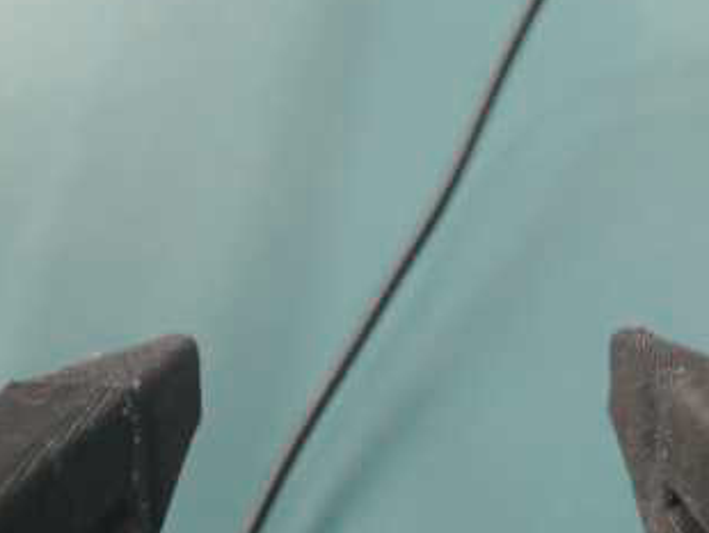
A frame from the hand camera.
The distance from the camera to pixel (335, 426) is 0.275 m.
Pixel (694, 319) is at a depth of 0.291 m.
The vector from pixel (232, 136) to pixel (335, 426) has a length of 0.079 m.
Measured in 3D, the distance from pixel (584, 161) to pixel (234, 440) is 0.102 m.
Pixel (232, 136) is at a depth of 0.325 m.
